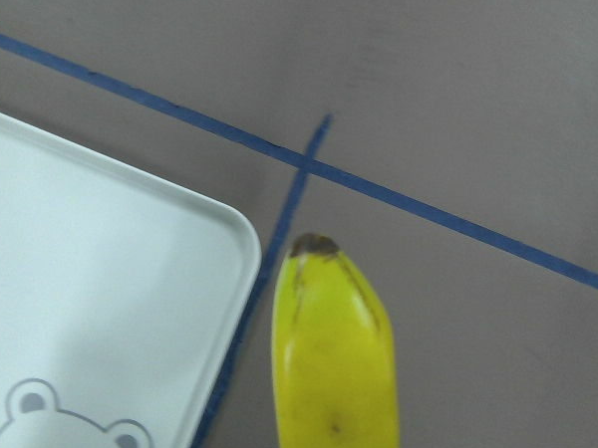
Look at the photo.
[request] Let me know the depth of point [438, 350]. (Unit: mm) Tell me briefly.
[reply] Estimated at 314 mm.
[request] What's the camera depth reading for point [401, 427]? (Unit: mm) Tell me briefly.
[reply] Looks like 308 mm.
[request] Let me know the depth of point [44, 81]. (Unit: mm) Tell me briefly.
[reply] About 334 mm from the camera.
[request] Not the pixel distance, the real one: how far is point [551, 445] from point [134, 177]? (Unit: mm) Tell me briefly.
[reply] They're about 337 mm apart.
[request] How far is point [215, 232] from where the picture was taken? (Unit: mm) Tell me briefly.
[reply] It's about 320 mm away.
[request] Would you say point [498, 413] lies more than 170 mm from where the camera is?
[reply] Yes
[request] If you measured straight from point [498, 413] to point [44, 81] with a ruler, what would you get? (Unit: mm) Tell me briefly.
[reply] About 393 mm apart.
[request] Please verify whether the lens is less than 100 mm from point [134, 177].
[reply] No
